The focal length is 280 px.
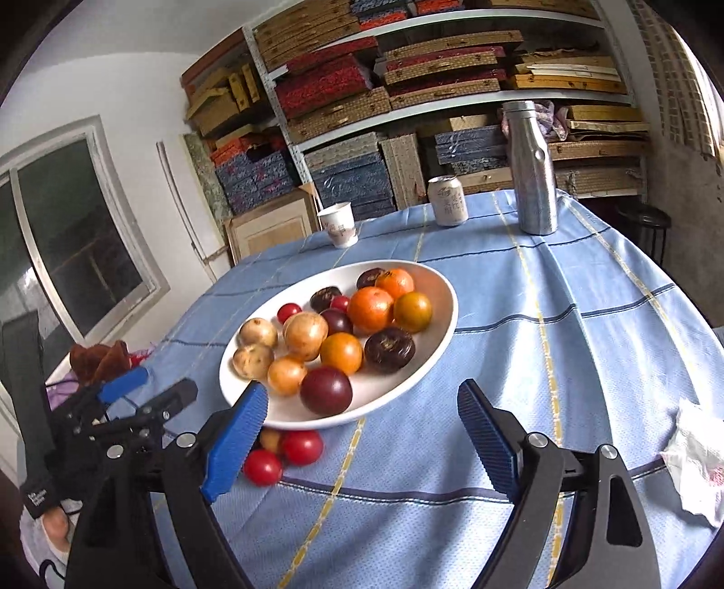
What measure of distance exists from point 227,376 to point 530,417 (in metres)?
0.275

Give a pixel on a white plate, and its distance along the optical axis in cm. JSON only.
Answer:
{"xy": [435, 358], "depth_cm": 19.2}

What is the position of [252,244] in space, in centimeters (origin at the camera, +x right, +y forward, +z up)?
(-66.0, 152.8, 37.8)

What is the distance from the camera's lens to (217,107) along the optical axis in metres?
1.193

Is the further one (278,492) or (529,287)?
(529,287)

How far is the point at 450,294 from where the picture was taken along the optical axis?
0.256 m

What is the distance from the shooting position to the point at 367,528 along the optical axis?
13.4cm

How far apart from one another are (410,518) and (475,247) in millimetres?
370

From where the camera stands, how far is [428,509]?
0.134 meters

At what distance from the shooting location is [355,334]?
284mm

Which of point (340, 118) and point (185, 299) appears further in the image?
point (185, 299)

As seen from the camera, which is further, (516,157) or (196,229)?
(196,229)

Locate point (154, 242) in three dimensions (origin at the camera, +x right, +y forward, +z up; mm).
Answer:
(-1121, 1149, 357)

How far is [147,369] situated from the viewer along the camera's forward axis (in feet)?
1.324

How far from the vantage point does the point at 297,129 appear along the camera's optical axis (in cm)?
118.8

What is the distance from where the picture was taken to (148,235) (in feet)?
3.660

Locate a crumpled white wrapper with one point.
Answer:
[697, 462]

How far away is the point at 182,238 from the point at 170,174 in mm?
405

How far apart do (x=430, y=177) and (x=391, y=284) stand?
1.255 m
